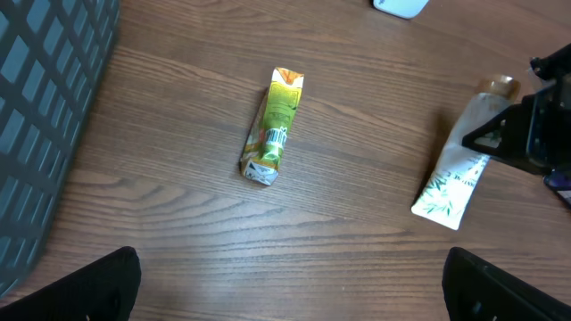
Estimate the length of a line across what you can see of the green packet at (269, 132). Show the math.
Actual span ≈ 14.1 cm
Edges: (255, 180), (288, 69)
Span in the image = sqrt((288 - 255)^2 + (180 - 69)^2) = 116 px
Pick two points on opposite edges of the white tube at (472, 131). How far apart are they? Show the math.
Actual span ≈ 20.6 cm
Edges: (434, 220), (497, 75)
Span in the image = sqrt((497 - 434)^2 + (220 - 75)^2) = 158 px
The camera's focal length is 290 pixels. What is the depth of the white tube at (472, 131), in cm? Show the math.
Depth = focal length * actual span / span in the image = 290 * 20.6 / 158 = 37.8 cm
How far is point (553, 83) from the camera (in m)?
0.311
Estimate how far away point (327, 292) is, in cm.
33.8
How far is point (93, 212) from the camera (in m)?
0.298
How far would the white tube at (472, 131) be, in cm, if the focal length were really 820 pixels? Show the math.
Depth = focal length * actual span / span in the image = 820 * 20.6 / 158 = 106.9 cm
